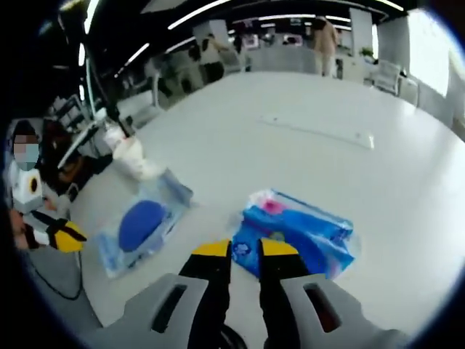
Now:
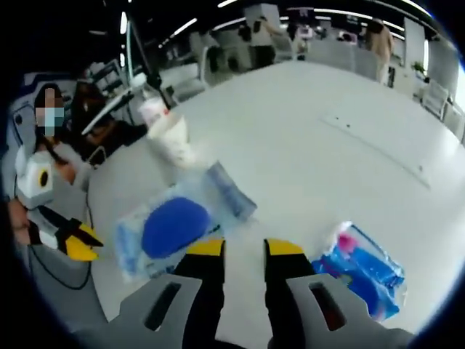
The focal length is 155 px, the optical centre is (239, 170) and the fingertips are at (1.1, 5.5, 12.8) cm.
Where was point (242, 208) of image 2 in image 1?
[184, 196]
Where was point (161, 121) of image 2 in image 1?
[122, 145]
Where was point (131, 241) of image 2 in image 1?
[111, 244]
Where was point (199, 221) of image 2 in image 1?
[157, 213]
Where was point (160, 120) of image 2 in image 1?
[121, 144]
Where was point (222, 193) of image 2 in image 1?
[171, 189]
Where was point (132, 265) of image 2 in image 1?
[113, 262]
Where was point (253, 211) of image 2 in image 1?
[191, 197]
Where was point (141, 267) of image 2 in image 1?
[120, 262]
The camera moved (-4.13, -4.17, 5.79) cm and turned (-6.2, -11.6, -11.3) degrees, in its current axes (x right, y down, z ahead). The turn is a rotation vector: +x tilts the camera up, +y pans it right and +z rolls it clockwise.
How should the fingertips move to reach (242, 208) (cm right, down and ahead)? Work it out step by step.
Same point in image 1: (184, 196)
Lens distortion: small
Corrected for the turn = (184, 196) rotated by (6.2, 11.6, 11.3) degrees = (215, 171)
Parallax in y = 171 - 208 = -37 px
Pixels from centre = 171 - 170 = 1 px
Depth = (focal length × move down - pixels from centre × move ahead) / parallax = (155 × (-4.17) - 1 × 5.79) / (-37) = (-646.35 - 5.79) / (-37) = -652.14 / (-37) = 17.6 cm
Right of the camera = (x - centre x) × depth / focal length = (242 - 239) × 17.6 / 155 = 0.3 cm
Down from the camera = (y - centre y) × depth / focal length = (208 - 170) × 17.6 / 155 = 4.3 cm
Offset = (right, down, depth) - fingertips = (0.3, 4.3, 17.6) - (1.1, 5.5, 12.8) = (-0.8, -1.2, 4.8) cm
Between the fingers? no
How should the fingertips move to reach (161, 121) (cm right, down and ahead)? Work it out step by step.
Same point in image 1: (122, 145)
Lens distortion: too large to triangulate
Estimated depth ≈ 24.4 cm
Right of the camera ≈ -14.1 cm
Down from the camera ≈ -8.8 cm
Offset = (right, down, depth) - fingertips = (-14.1, -8.8, 24.4) - (1.1, 5.5, 12.8) = (-15.2, -14.3, 11.6) cm
Between the fingers? no
